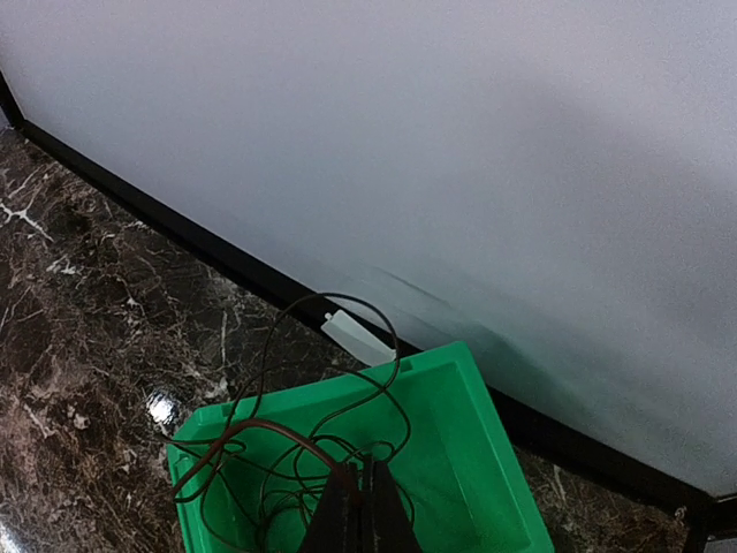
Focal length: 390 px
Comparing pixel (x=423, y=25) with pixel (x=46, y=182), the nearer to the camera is pixel (x=423, y=25).
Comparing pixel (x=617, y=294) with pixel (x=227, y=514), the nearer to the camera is pixel (x=617, y=294).
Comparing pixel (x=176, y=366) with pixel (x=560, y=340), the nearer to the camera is pixel (x=560, y=340).
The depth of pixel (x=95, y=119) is 34.6 cm.
